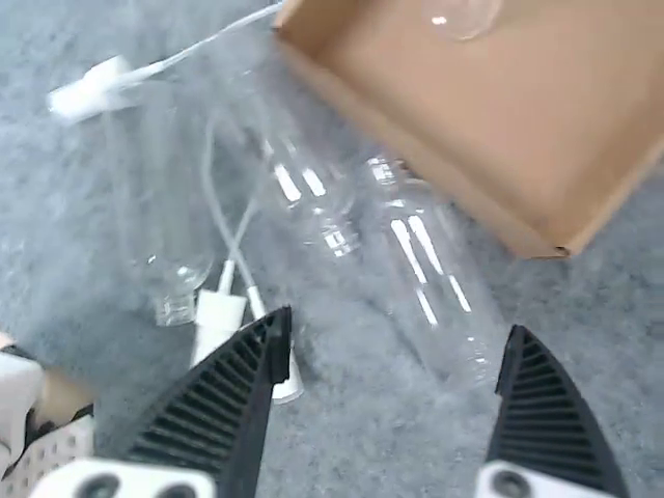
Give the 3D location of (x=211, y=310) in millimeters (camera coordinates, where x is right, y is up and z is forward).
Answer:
(-62, -29, 222)

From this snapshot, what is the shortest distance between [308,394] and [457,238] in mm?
109

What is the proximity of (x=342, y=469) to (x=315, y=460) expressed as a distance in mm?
14

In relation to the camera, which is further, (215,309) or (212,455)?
(215,309)

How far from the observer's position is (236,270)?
0.242m

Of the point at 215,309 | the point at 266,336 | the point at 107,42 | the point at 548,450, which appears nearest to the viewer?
the point at 548,450

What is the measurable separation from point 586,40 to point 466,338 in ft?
0.534

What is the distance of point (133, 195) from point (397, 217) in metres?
0.140

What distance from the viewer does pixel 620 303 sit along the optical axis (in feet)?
0.760

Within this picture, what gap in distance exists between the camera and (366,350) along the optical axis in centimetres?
23.7

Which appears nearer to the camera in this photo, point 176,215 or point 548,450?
point 548,450

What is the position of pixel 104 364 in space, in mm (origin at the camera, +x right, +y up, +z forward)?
(-124, -60, 244)

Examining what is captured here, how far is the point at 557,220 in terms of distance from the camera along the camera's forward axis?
21.9 centimetres

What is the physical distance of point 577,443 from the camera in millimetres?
85

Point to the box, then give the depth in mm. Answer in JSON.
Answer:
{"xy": [488, 135], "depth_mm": 239}

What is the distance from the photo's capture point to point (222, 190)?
24.5 centimetres

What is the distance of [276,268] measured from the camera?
242 mm

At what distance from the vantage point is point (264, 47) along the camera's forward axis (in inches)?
9.77
